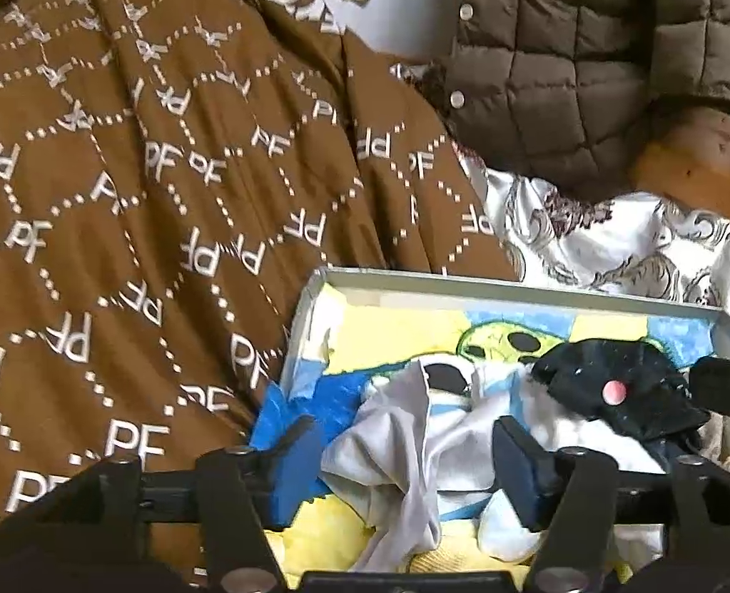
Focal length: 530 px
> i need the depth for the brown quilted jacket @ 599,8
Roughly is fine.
Roughly 24 inches
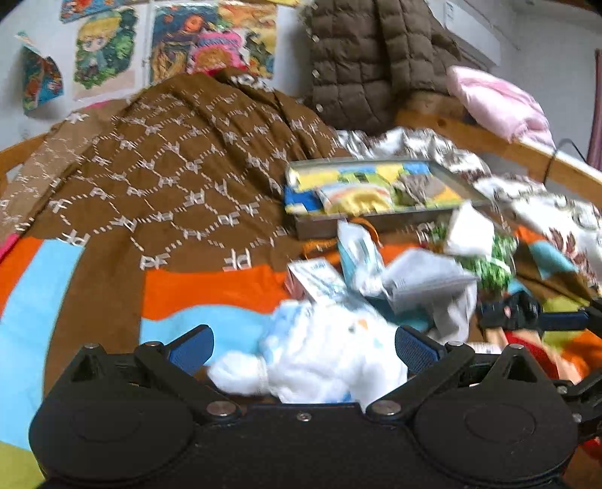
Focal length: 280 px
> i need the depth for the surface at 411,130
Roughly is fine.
Roughly 29 inches
